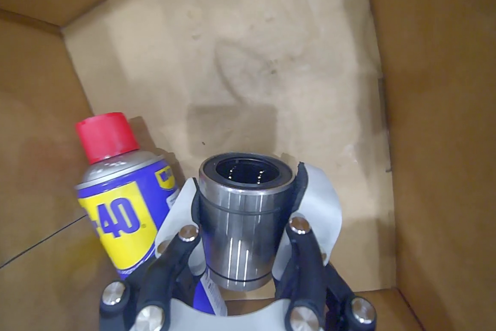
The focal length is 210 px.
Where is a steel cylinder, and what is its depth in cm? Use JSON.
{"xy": [239, 228], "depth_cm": 10.1}
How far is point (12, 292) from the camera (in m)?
0.096
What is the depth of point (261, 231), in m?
0.101
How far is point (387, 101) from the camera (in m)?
0.127
